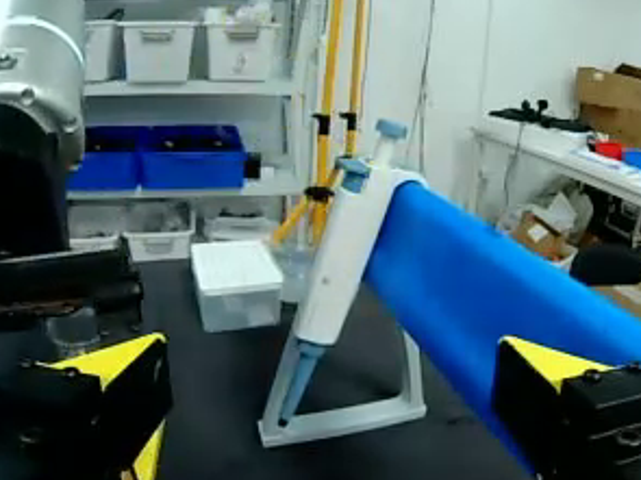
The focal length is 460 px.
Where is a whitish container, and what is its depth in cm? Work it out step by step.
Location: (235, 285)
Edges: (196, 289), (282, 279)
Apparent span = √((282 - 196)² + (289 - 279)²) = 87 px
Actual span ≈ 10.6 cm
Distance from the camera = focal length · actual span / apparent span = 460 · 10.6 / 87 = 56.0 cm
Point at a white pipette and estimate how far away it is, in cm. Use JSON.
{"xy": [337, 257], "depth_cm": 26.5}
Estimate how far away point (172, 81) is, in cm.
162.4
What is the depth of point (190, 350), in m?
0.494
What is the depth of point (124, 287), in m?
0.191
